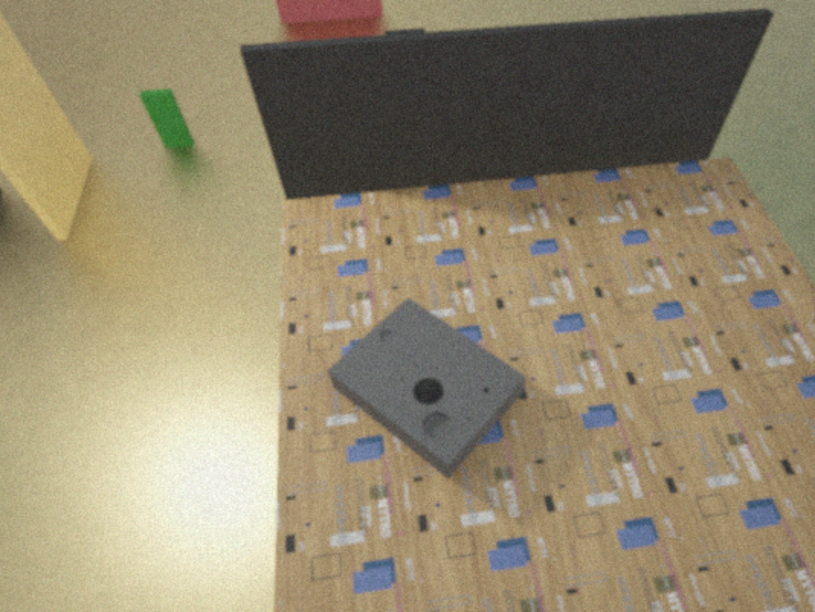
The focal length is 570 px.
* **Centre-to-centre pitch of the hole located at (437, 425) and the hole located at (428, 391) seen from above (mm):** 53 mm
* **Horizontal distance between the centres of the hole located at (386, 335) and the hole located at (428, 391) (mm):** 110 mm
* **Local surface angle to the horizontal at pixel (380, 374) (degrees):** 0°
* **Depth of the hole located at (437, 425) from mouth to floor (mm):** 7 mm
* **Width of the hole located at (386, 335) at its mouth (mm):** 21 mm
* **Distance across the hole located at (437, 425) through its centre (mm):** 39 mm
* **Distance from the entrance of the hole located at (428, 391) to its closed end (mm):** 40 mm
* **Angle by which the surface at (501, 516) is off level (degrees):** 0°
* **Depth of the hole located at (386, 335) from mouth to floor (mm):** 3 mm
